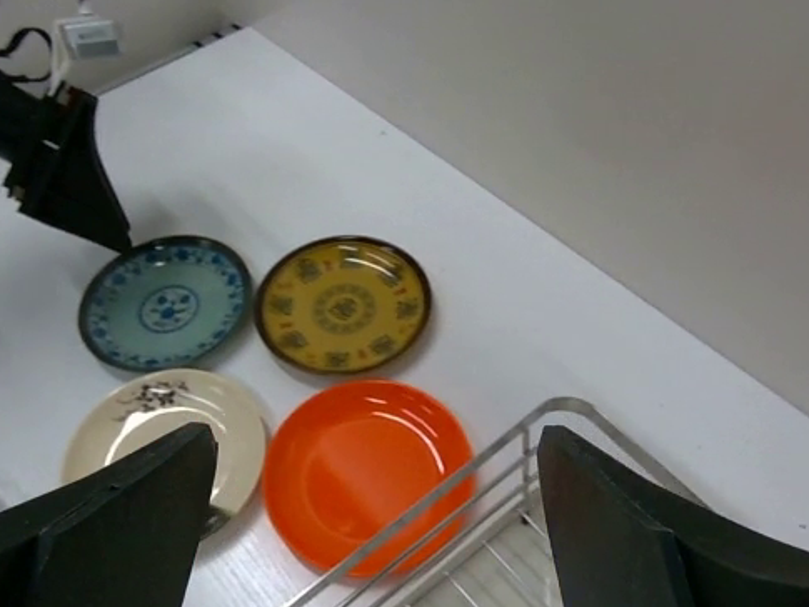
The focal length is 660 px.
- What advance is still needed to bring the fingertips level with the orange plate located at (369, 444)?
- ~18.3 cm
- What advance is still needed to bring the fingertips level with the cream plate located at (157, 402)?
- ~22.6 cm
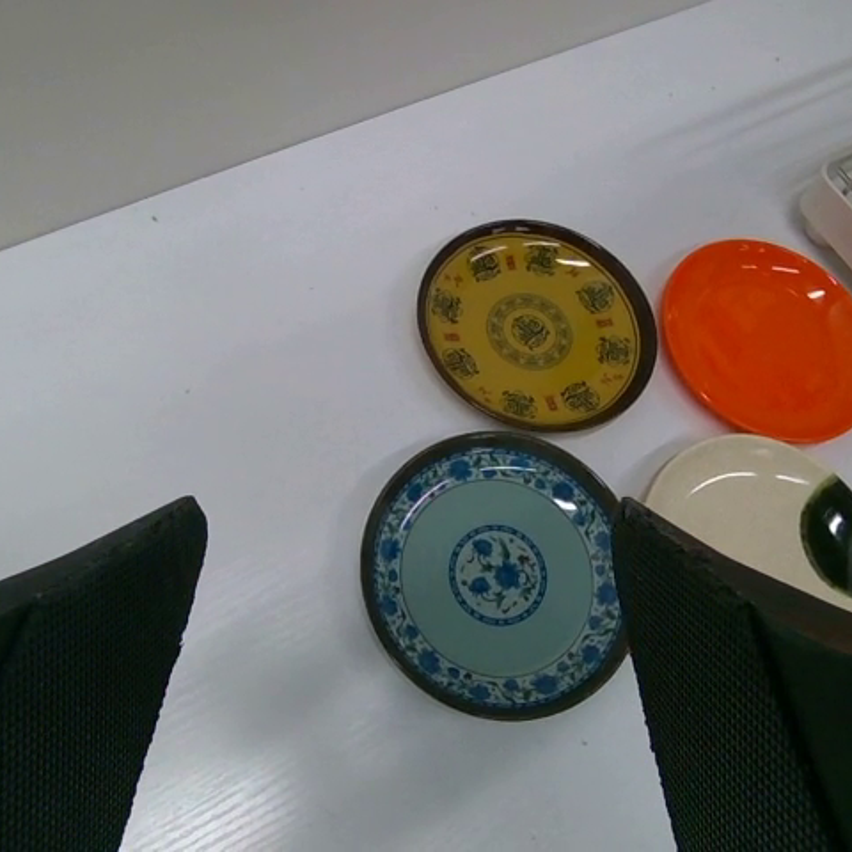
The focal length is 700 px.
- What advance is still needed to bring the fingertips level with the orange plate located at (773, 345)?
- ~25.6 cm
